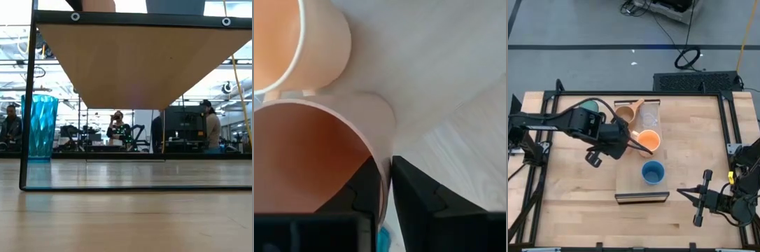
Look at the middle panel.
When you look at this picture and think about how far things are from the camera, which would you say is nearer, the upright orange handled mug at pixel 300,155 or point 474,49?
The upright orange handled mug at pixel 300,155 is closer to the camera.
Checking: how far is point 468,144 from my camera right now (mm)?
Depth: 339 mm.
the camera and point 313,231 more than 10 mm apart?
Yes
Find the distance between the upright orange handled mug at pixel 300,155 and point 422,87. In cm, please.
I get 11.7 cm.
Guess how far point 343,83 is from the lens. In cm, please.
Roughly 21.8 cm.
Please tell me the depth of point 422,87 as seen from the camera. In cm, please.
About 20.1 cm.
